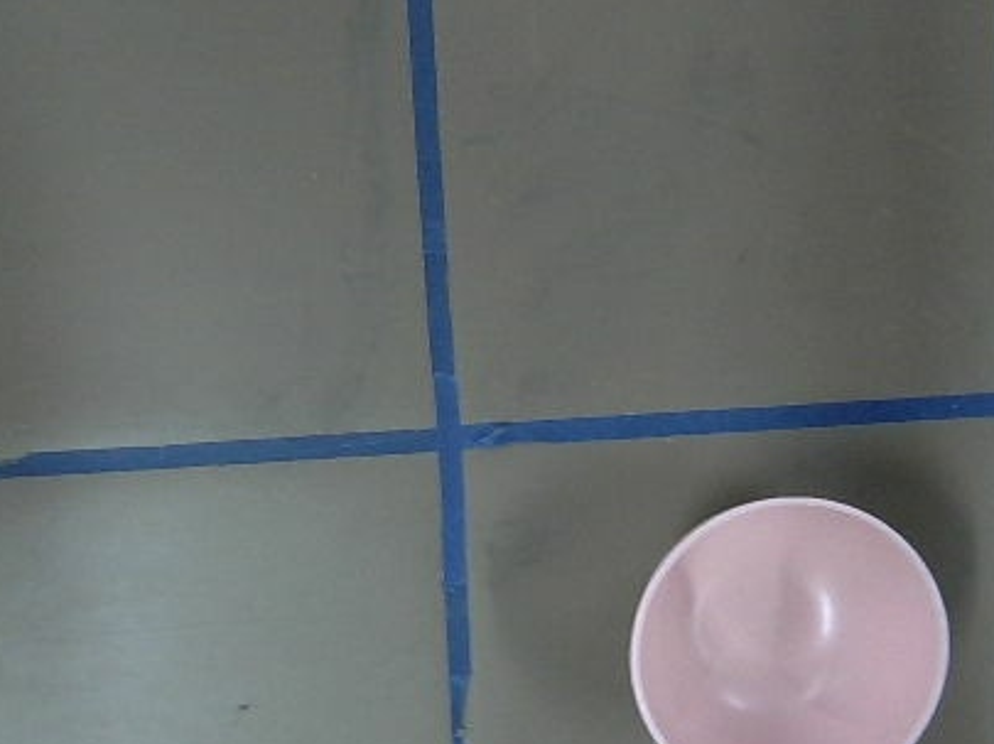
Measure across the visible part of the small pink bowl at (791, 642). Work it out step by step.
Actual span ≈ 12.1 cm
Edge pixels: (631, 653), (948, 653)
Span in pixels = 948 - 631 = 317 px
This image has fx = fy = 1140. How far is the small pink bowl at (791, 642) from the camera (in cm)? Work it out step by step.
Depth = focal length * actual span / span in pixels = 1140 * 12.1 / 317 = 43.5 cm
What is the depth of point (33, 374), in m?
0.467
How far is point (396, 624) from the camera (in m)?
0.482
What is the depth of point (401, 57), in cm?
45.5
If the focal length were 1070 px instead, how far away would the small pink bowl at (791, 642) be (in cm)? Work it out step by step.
Depth = focal length * actual span / span in pixels = 1070 * 12.1 / 317 = 40.8 cm
